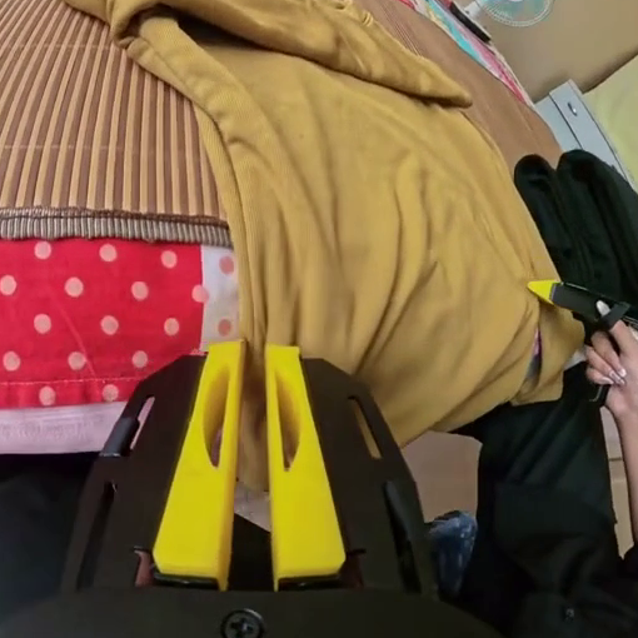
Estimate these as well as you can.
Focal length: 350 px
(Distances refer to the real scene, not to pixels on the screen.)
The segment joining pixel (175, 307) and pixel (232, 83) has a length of 159mm.
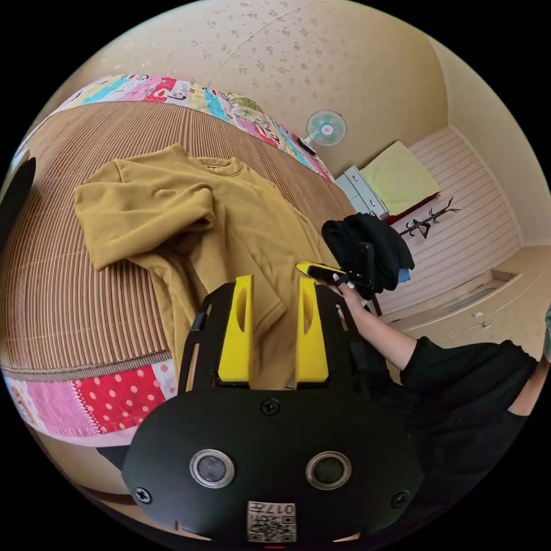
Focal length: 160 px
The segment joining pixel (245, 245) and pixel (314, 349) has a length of 274mm.
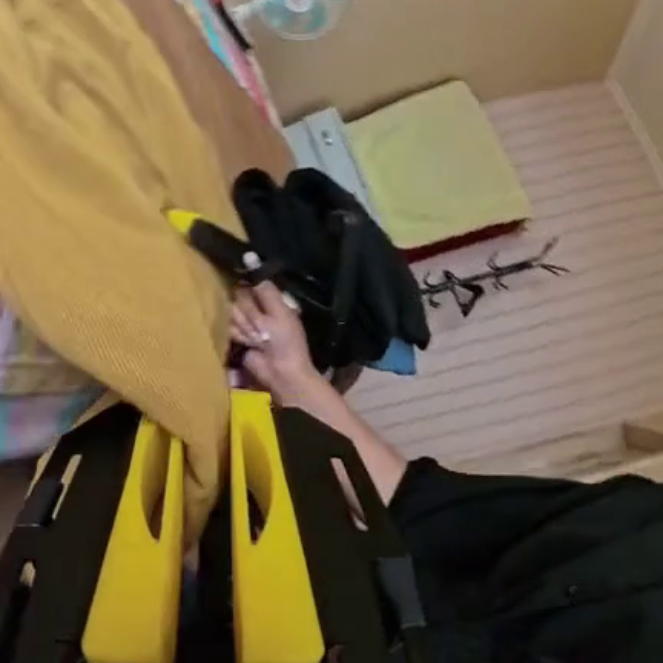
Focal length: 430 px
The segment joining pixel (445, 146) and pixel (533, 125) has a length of 929mm.
